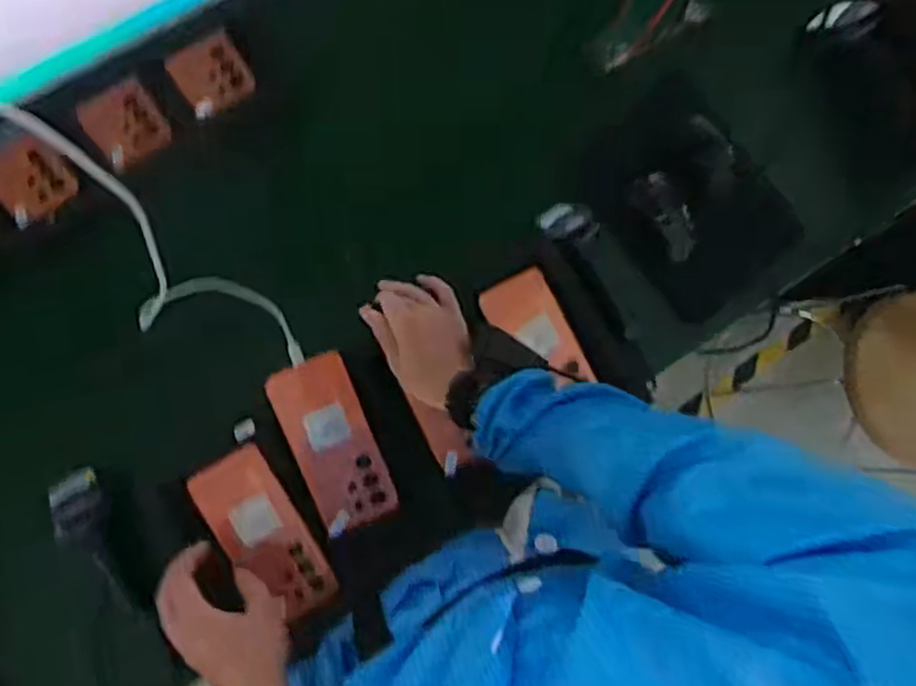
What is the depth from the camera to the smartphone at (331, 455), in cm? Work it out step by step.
Edges: (298, 364), (368, 523)
Actual size parallel to the image plane ≈ 17.1 cm
Apparent size = sqrt((368 - 298)^2 + (523 - 364)^2) = 174 px
Focal length ≈ 730 px
Distance from the camera = focal length * actual size / apparent size = 730 * 17.1 / 174 = 71.7 cm
